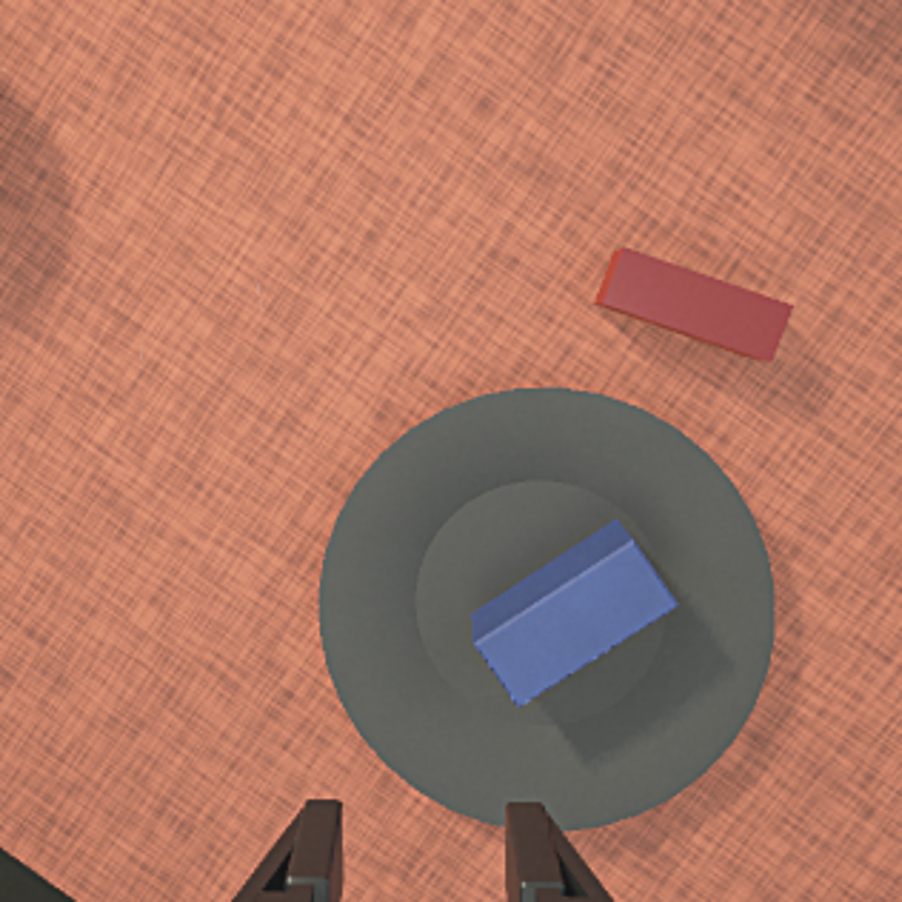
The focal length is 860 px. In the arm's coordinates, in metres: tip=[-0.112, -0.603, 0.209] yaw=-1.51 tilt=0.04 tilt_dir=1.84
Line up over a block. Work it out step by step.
Block: pixel (569, 612)
Where the gripper would land: (439, 546)
Gap right in the picture ~ 0.046 m
Gap up in the picture ~ -0.015 m
Picture right, in the arm's axes = (cos(yaw), sin(yaw)) = (cos(-1.51), sin(-1.51)) = (0.061, -0.998)
Picture up, in the arm's axes = (-sin(yaw), cos(yaw)) = (0.998, 0.061)
Move = gap right * picture right + gap up * picture up = 0.046 * (0.061, -0.998) + (-0.015) * (0.998, 0.061) = (-0.012, -0.047) m
Target = tip + move = (-0.112, -0.603) + (-0.012, -0.047) = (-0.124, -0.650) m
Length of the move = sqrt((-0.012)**2 + (-0.047)**2) = 0.049 m
Lined up before the move (within 0.02 m)? 0.049 >= 0.02, so no
